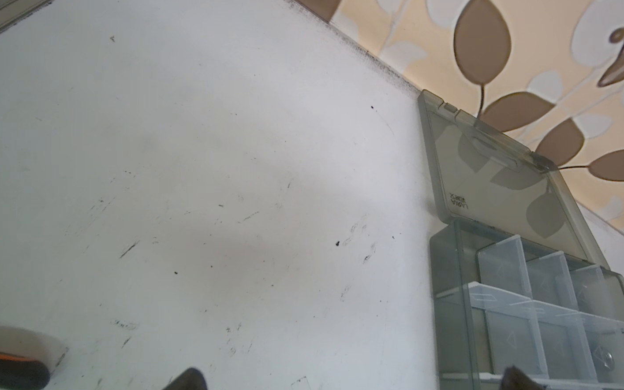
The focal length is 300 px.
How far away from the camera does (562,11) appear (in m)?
0.329

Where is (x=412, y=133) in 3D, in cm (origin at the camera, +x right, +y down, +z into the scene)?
(13.3, -7.5, 37.7)

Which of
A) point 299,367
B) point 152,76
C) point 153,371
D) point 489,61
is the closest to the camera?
point 153,371

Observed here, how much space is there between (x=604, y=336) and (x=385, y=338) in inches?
11.65

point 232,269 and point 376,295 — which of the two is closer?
point 232,269

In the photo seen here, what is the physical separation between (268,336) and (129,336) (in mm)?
84

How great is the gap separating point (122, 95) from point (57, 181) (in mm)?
81

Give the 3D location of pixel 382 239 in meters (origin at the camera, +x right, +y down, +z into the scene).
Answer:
(0.071, 0.041, 0.285)

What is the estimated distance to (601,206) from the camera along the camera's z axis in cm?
49.2

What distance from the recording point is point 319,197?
0.927 feet

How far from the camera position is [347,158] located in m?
0.316

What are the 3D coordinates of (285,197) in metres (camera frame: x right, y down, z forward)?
(-0.022, 0.003, 0.271)

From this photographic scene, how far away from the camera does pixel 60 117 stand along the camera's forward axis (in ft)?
0.792

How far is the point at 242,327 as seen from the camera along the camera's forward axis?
0.214 m

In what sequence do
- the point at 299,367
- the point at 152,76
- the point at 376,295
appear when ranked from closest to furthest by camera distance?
the point at 299,367, the point at 376,295, the point at 152,76

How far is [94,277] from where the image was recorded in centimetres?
20.2

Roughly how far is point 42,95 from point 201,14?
0.526 feet

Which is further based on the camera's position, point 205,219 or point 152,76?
point 152,76

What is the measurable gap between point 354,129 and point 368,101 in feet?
0.180

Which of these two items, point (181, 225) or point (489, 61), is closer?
point (181, 225)

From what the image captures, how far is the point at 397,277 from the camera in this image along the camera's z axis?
0.272 meters

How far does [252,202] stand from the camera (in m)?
0.258

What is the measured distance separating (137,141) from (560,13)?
469 millimetres
